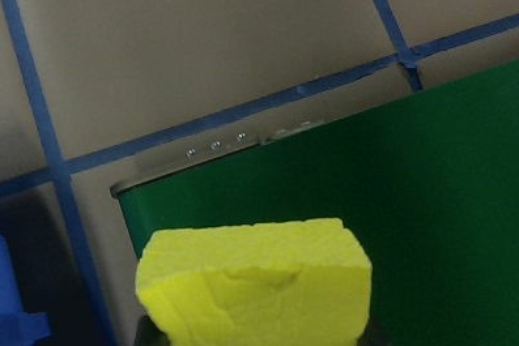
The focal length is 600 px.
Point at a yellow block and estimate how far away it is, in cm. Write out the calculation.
Position in the image: (259, 306)
Edge pixels: (165, 332), (361, 332)
Apparent size = 361 - 165 = 196 px
Physical size: about 4.6 cm
Depth = focal length * physical size / apparent size = 600 * 4.6 / 196 = 14.1 cm
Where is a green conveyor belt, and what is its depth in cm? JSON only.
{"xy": [476, 186], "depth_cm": 31.9}
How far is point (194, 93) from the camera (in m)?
0.396
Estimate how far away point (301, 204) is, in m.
0.311
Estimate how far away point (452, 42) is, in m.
0.415
